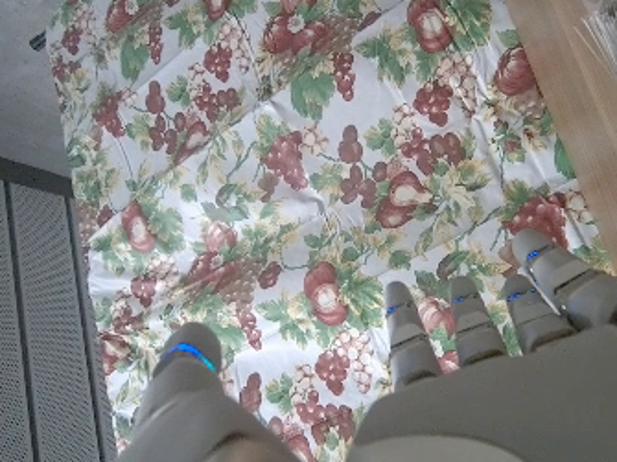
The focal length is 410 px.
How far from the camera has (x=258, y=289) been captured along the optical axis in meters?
0.660

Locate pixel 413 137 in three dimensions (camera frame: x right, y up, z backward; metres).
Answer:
(0.163, 0.131, -0.620)

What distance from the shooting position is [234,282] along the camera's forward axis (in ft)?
2.285

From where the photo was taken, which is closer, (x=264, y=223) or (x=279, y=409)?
(x=279, y=409)

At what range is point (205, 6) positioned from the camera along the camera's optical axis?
830 mm

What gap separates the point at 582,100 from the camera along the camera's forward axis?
0.375 meters

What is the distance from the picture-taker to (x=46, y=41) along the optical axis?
1053 mm

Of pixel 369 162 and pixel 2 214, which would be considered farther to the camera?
pixel 2 214

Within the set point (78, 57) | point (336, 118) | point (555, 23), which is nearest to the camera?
point (555, 23)

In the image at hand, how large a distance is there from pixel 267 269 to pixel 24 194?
1273 mm

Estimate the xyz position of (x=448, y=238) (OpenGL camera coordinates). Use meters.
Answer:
(0.194, -0.010, -0.540)

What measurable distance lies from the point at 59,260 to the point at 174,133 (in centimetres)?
99.4

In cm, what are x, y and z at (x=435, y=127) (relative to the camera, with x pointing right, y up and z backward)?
(19.3, 14.1, -60.5)

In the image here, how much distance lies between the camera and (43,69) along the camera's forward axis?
1289 millimetres

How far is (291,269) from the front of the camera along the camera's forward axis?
25.47 inches

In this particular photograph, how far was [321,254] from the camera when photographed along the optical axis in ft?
2.082

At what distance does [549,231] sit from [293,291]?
369mm

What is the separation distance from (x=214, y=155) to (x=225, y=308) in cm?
24.6

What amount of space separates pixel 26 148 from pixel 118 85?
0.850 m

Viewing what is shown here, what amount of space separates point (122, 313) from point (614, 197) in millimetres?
804

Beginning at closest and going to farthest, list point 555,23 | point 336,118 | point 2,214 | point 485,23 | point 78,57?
point 555,23
point 485,23
point 336,118
point 78,57
point 2,214

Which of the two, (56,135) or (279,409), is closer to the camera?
(279,409)

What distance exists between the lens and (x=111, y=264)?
84.4cm
